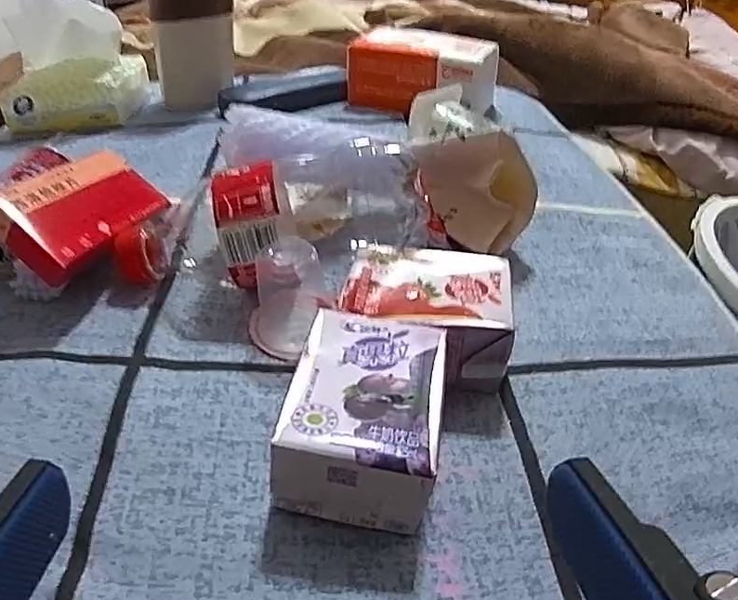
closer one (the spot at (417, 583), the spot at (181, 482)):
The spot at (417, 583).
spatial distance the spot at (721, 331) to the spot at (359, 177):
8.5 in.
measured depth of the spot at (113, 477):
7.4 in.
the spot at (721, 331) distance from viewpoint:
10.9 in.
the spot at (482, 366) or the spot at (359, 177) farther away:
The spot at (359, 177).
